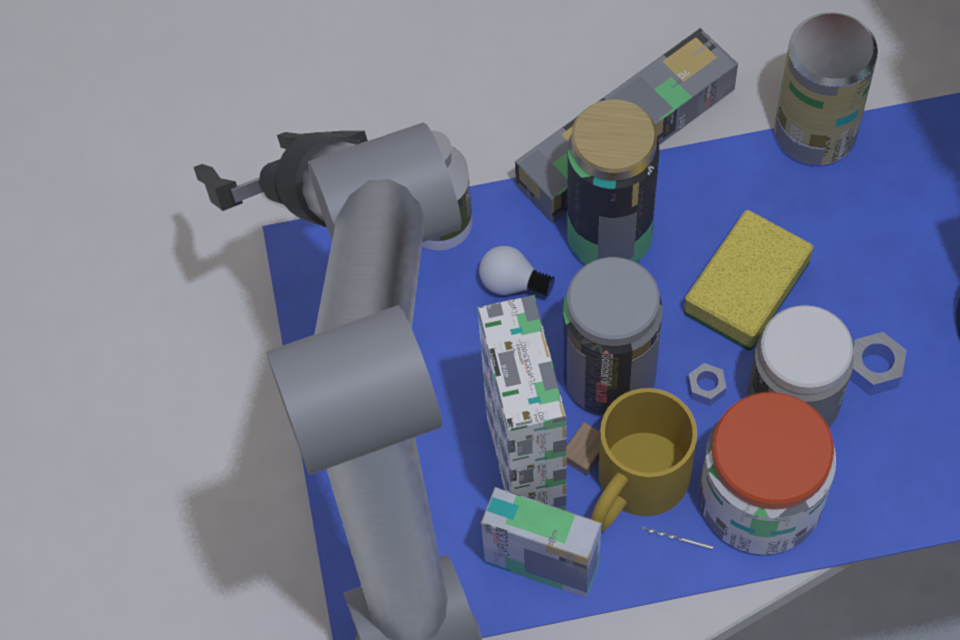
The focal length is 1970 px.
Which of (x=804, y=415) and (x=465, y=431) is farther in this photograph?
(x=465, y=431)

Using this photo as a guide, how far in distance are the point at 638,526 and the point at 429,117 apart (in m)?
0.388

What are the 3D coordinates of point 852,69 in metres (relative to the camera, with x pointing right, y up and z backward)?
(0.275, 0.185, -1.451)

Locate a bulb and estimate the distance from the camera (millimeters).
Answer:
(512, 273), 1487 millimeters

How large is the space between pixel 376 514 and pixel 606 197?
15.72 inches

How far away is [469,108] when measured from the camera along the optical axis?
159.6 cm

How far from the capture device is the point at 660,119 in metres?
1.536

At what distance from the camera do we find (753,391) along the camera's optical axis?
1427mm

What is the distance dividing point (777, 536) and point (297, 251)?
0.439 meters

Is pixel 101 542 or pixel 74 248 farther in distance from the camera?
pixel 74 248

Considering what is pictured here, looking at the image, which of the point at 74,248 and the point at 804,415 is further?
the point at 74,248

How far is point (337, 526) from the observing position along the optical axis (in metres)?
1.438

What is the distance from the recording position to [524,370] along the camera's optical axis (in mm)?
1282

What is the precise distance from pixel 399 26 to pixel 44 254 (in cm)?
34.7

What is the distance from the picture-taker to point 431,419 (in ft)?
3.317

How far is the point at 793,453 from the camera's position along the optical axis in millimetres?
1341

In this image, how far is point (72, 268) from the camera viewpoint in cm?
154.5

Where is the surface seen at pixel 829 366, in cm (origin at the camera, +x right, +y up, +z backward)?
(24.4, -3.2, -137.1)
